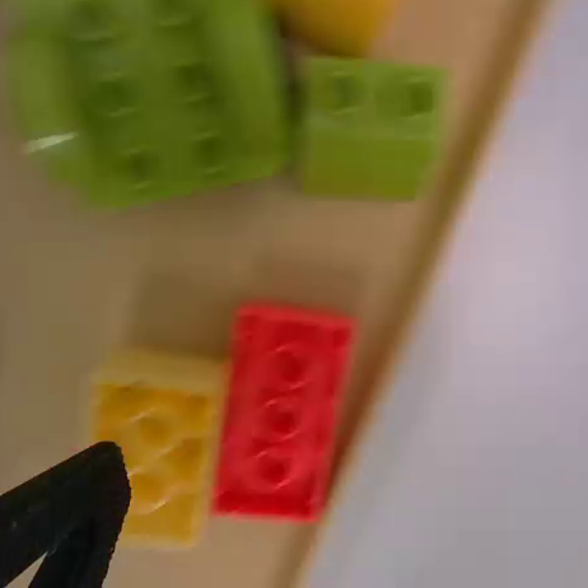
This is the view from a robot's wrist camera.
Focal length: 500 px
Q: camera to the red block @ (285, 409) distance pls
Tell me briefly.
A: Measured from the camera, the red block @ (285, 409) is 6 inches away.
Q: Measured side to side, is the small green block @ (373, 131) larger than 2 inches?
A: No.
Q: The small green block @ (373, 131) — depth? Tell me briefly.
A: In this image, the depth of the small green block @ (373, 131) is roughly 5 inches.
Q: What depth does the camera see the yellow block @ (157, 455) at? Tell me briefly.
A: The depth of the yellow block @ (157, 455) is 5 inches.
